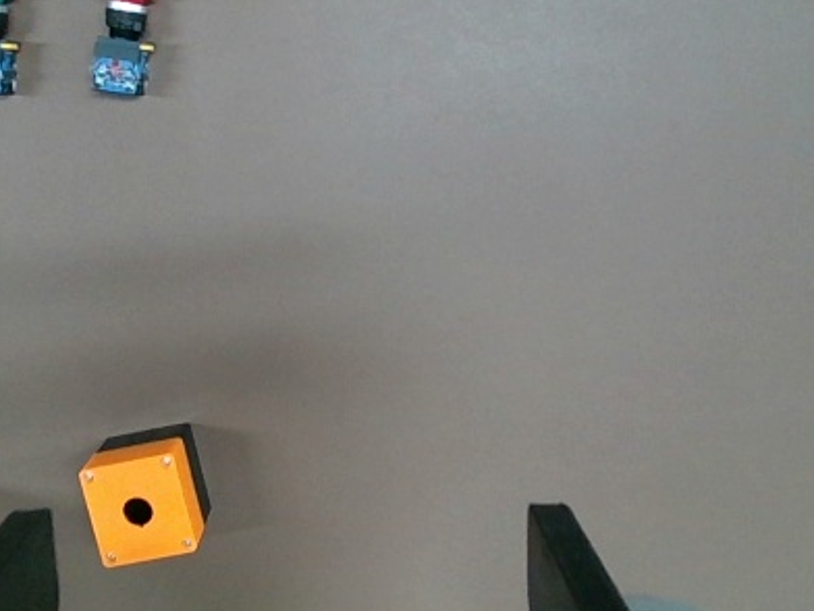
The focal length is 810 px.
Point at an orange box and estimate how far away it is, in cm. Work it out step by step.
Pixel: (144, 489)
Edge pixels: (130, 435), (161, 558)
Apparent size = sqrt((161 - 130)^2 + (558 - 435)^2) = 127 px
Real size ≈ 9.6 cm
Depth = focal length * real size / apparent size = 810 * 9.6 / 127 = 61.2 cm
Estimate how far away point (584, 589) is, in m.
0.118
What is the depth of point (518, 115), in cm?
60.7
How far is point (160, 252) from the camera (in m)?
0.625
